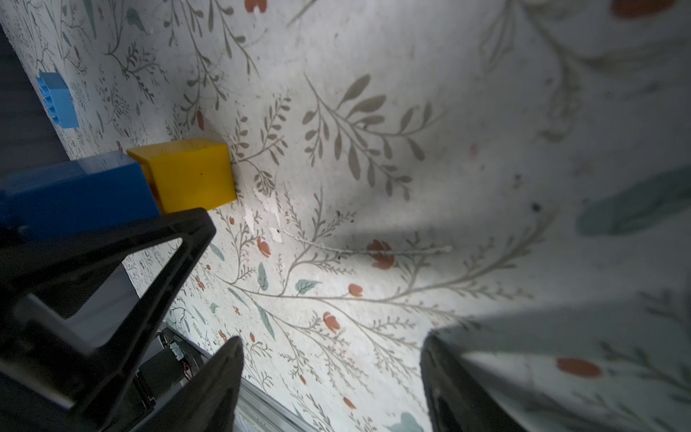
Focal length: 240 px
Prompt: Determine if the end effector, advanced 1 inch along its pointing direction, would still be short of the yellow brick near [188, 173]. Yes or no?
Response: Yes.

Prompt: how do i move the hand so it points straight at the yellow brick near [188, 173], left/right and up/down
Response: 3.0 inches left; 1.9 inches up.

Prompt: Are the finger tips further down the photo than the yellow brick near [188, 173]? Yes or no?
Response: Yes.

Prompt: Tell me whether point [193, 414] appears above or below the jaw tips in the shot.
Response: Below.

